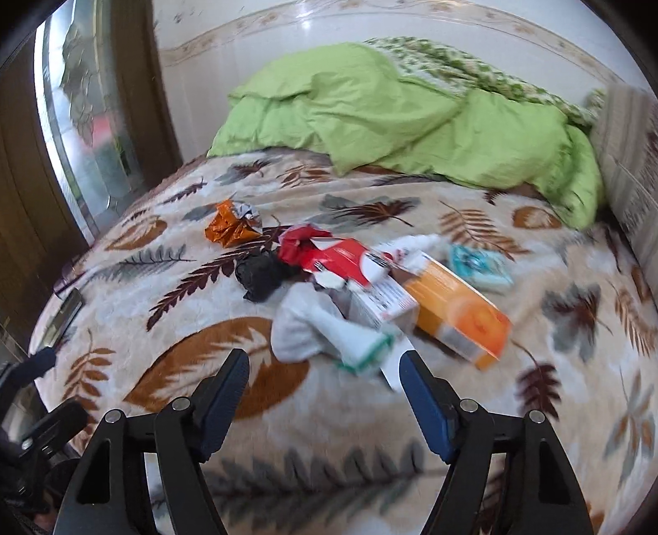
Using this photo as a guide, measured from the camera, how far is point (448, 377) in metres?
0.181

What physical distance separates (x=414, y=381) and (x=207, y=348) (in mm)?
193

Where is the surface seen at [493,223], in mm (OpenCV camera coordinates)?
(271, -76, 357)

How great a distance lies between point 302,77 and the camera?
18.89 inches

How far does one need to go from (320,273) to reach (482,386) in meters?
0.170

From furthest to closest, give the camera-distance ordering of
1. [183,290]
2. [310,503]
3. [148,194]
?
[148,194], [183,290], [310,503]

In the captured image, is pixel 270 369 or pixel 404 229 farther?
pixel 404 229

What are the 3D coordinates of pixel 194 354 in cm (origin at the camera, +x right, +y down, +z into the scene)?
(-12.6, 8.0, 20.7)

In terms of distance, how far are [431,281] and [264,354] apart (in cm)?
15.9

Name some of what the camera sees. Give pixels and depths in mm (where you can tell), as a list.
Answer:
- orange box (457,317): 188 mm
- black wad (257,273): 244 mm
- white sock (312,330): 180 mm
- bed (557,371)
- red-and-white box (357,267): 198 mm

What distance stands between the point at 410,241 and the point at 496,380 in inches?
7.04

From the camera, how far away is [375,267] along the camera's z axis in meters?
0.191

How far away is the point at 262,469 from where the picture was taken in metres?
0.131

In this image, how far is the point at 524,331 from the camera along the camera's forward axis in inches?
8.08

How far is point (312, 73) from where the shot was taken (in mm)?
469

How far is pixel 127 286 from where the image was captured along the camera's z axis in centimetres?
28.0

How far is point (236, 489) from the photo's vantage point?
11.8 cm

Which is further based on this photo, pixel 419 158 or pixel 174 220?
pixel 419 158
